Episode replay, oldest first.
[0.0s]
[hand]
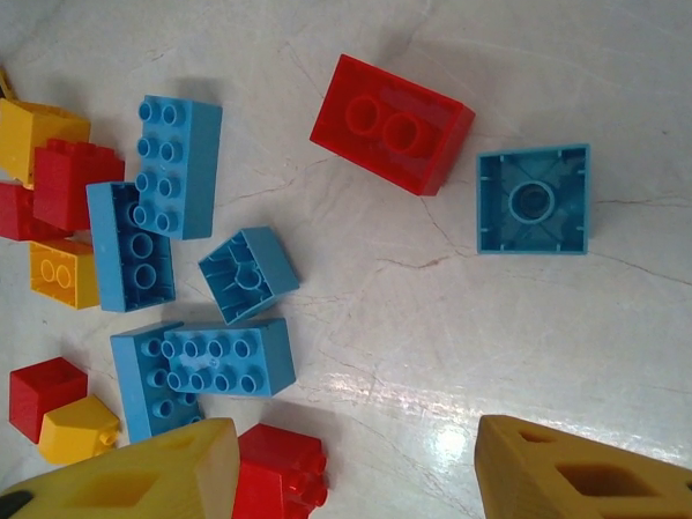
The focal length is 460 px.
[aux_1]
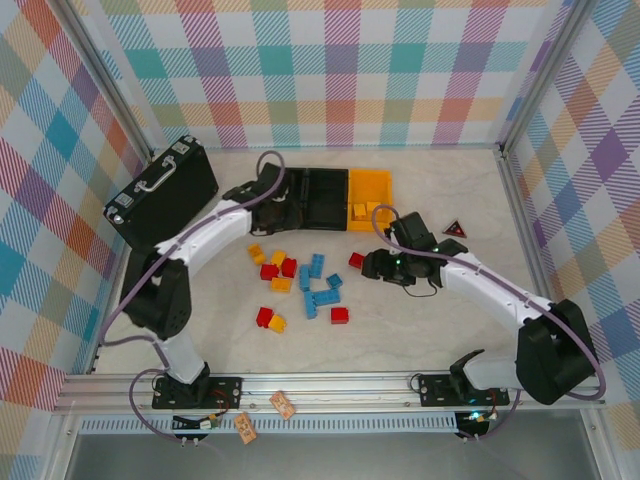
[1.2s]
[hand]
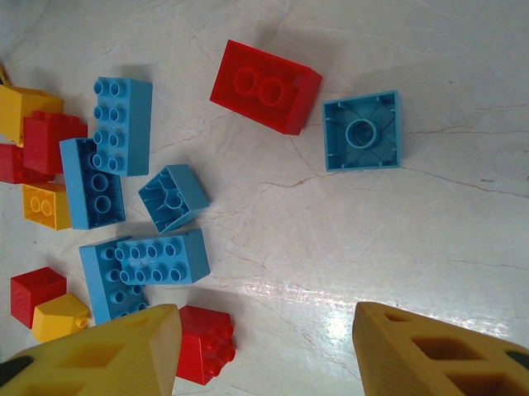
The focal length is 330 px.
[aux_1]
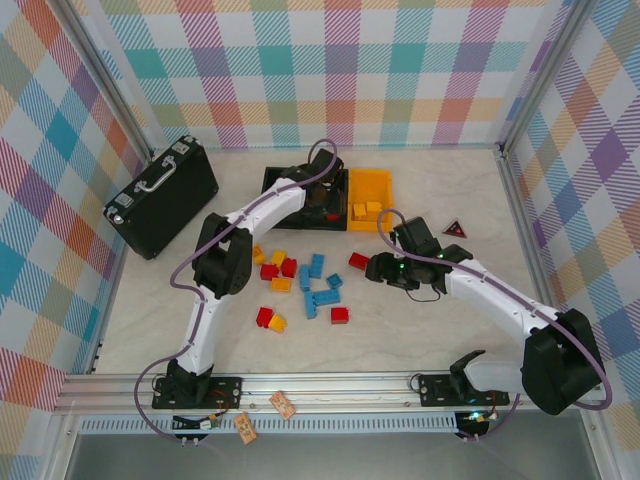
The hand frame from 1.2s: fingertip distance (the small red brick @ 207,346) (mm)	116
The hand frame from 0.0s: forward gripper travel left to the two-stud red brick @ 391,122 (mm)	92
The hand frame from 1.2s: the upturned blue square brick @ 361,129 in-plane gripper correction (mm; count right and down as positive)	[44, -36]
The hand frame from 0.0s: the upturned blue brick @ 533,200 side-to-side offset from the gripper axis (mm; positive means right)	55
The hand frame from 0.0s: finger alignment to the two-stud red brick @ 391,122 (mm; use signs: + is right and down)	[13, -50]
